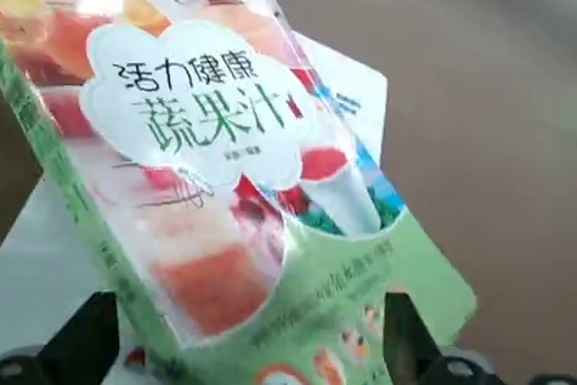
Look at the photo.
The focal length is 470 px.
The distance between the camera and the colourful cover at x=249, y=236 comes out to 20 centimetres.
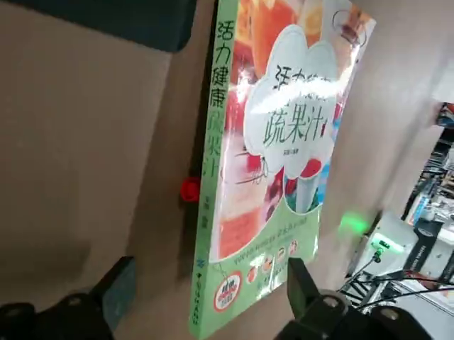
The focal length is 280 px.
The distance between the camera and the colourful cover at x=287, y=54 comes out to 17 centimetres.
